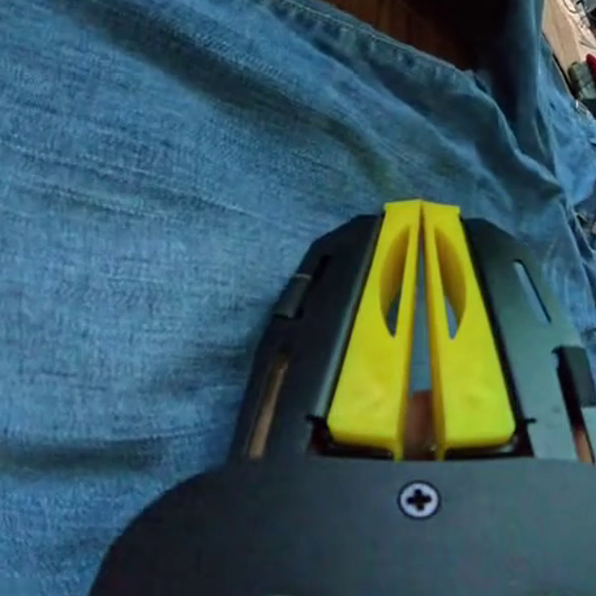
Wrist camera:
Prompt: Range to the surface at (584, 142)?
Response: 0.460m

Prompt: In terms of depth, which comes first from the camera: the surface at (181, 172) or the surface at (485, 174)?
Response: the surface at (181, 172)

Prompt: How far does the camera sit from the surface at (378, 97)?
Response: 0.169m

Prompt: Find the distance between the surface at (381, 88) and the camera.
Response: 0.175m

